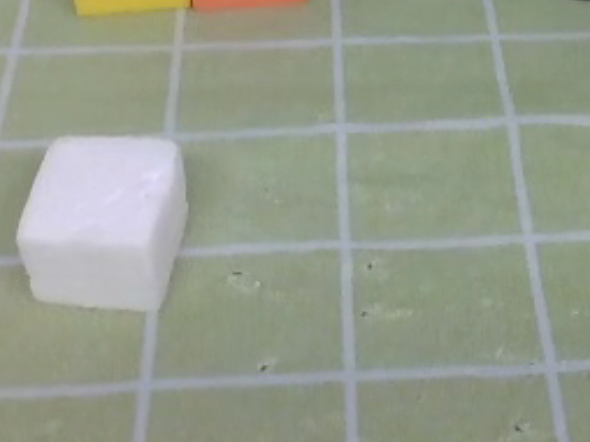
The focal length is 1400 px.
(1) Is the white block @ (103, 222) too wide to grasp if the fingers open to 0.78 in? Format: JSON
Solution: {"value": true}
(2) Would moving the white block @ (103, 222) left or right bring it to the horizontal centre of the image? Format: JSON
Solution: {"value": "right"}
